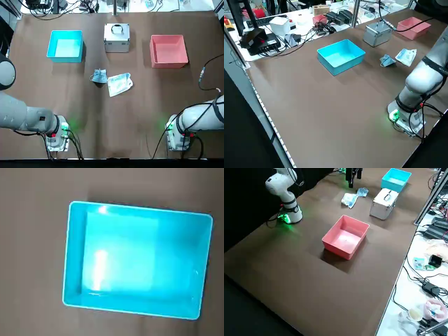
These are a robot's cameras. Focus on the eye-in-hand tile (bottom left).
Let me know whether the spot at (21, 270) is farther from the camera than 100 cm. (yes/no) no
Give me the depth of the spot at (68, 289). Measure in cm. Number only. 57.1
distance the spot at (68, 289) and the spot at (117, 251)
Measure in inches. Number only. 6.3
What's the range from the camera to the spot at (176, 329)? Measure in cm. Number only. 60.8
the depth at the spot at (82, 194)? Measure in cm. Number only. 63.3
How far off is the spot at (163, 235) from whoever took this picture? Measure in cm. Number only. 61.1
